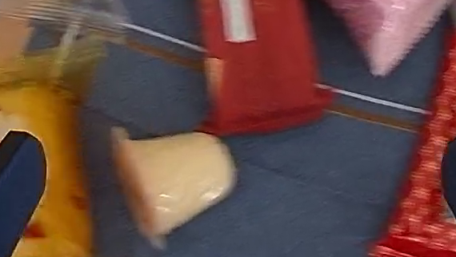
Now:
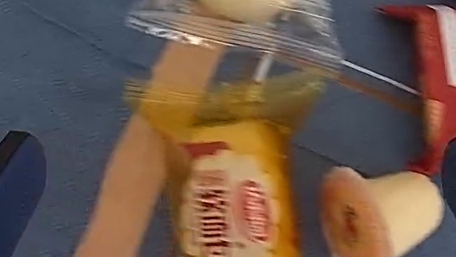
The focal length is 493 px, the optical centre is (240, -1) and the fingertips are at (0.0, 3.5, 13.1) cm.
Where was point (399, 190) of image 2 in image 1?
[172, 149]
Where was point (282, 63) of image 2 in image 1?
[80, 33]
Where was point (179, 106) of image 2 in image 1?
out of view
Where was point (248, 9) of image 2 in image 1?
out of view
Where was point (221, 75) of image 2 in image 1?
[30, 50]
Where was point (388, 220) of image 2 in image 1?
[149, 176]
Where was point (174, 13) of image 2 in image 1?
out of view
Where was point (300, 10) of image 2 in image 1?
out of view
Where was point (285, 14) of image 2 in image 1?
out of view
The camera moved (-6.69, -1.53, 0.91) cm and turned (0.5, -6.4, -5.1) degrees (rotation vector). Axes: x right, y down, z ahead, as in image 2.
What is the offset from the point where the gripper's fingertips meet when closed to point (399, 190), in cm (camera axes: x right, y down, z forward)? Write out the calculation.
Match in image 1: (172, 149)
Lens distortion: too large to triangulate
Depth ≈ 16.0 cm
Right of the camera ≈ 5.7 cm
Down from the camera ≈ 6.8 cm
From the fingertips = (right, down, depth) − fingertips = (5.7, 6.8, 16.0) − (0.0, 3.5, 13.1) = (5.7, 3.3, 2.9) cm
Would closing now pinch that exact spot? no
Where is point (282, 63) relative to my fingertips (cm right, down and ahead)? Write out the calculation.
Match in image 1: (80, 33)
Lens distortion: small
With the camera's turn undone = (80, 33) rotated by (-0.5, 6.4, 5.1) degrees = (136, 25)
Parallax in x = 136 − 282 = -146 px
Pixels from centre = 136 − 240 = -104 px
Depth = (focal length × move right − pixels from centre × move ahead) / parallax = (493 × (-6.69) − (-104) × 0.91) / (-146) = (-3298.17 − (-94.64)) / (-146) = -3203.53 / (-146) = 21.9 cm
Right of the camera = (x − centre x) × depth / focal length = (282 − 240) × 21.9 / 493 = 1.9 cm
Down from the camera = (y − centre y) × depth / focal length = (63 − (-1)) × 21.9 / 493 = 2.8 cm
From the fingertips = (right, down, depth) − fingertips = (1.9, 2.8, 21.9) − (0.0, 3.5, 13.1) = (1.9, -0.7, 8.8) cm
Would closing now pinch that exact spot? no
